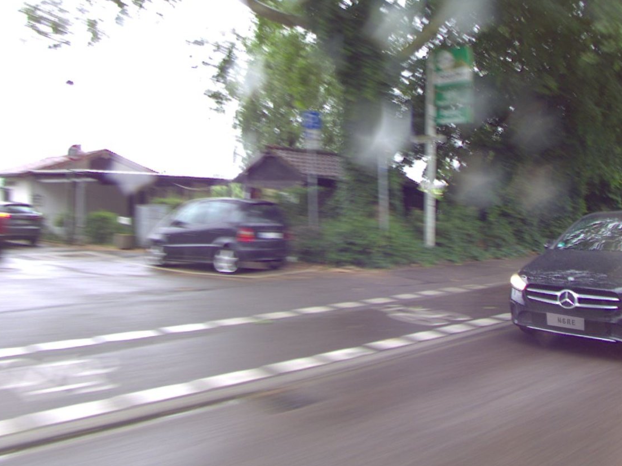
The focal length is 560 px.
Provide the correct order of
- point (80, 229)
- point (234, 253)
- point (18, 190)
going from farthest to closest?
1. point (18, 190)
2. point (80, 229)
3. point (234, 253)

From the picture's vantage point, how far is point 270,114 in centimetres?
2820

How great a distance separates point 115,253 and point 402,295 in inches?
332

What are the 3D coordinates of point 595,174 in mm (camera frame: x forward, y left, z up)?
(22582, -11209, 2228)

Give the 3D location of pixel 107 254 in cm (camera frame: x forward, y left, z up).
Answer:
(1441, 531, -53)

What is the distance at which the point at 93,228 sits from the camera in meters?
18.9

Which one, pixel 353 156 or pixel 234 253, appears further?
pixel 353 156

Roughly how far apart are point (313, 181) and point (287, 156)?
1.05 m

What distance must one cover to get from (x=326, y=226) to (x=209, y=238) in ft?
9.37

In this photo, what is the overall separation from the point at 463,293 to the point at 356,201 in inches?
173

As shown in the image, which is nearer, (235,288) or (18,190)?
(235,288)

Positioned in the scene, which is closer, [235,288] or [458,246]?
[235,288]

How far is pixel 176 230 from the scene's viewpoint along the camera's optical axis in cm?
1250

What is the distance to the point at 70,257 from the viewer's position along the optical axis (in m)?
13.1

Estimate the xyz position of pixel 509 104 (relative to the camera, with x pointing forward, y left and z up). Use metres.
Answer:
(19.78, -6.93, 4.34)

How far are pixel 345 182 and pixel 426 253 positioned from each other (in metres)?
2.49

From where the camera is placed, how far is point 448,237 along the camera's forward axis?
1418 centimetres

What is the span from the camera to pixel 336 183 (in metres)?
16.5

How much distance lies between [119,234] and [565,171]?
15.4 metres

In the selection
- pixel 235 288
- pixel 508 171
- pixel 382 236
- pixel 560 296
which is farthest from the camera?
pixel 508 171

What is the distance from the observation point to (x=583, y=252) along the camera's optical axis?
21.9 feet

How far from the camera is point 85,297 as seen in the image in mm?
7372

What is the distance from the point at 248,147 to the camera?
30159 millimetres
